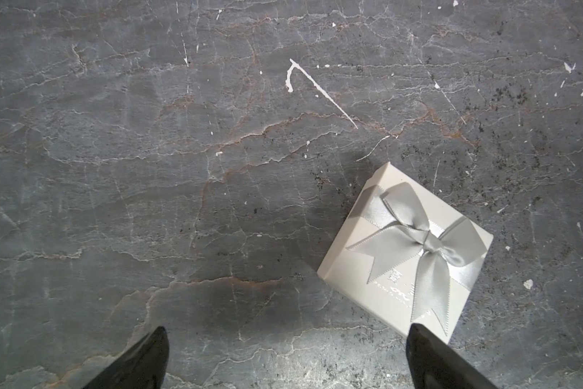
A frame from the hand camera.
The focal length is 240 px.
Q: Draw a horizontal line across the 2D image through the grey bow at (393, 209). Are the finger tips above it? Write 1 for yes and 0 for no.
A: 0
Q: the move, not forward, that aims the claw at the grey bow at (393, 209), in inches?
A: 2.3 in right and 1.0 in up
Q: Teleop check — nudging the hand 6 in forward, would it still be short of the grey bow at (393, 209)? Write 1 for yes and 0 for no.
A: 0
